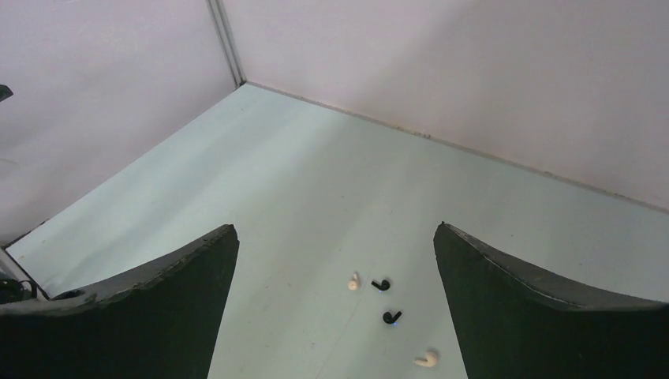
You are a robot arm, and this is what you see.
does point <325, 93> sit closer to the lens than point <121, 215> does no
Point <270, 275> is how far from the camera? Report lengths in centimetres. around 58.9 centimeters
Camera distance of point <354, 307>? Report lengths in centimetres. around 53.7 centimeters
